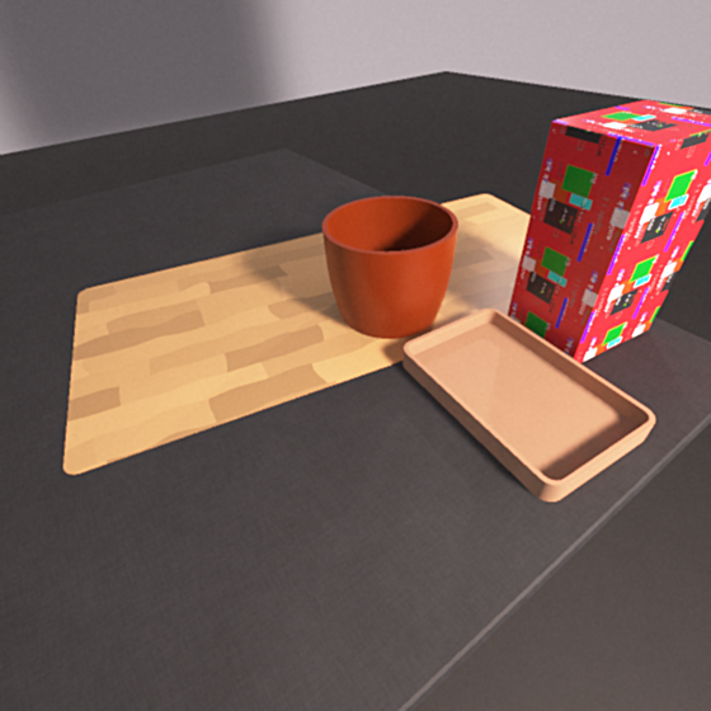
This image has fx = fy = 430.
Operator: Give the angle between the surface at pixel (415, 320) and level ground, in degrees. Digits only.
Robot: 78
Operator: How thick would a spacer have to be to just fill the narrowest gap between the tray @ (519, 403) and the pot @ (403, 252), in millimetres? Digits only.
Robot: 20
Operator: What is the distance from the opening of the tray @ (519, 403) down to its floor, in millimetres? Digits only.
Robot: 17
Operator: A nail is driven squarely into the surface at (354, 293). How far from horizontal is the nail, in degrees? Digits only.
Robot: 5
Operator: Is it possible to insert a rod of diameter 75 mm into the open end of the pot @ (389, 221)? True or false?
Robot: True
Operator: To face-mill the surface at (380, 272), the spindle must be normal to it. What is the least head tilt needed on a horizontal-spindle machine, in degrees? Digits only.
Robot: 1
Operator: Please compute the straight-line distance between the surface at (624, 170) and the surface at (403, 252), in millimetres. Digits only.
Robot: 171
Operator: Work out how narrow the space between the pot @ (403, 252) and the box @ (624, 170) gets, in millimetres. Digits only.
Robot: 63
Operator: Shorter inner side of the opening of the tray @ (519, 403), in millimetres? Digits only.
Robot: 113
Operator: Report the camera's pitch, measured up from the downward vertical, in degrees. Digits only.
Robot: 49
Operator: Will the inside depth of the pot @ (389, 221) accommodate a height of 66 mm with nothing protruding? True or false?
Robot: True
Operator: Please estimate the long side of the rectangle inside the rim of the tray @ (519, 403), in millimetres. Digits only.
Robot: 178
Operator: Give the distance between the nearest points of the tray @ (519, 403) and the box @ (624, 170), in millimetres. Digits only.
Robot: 11
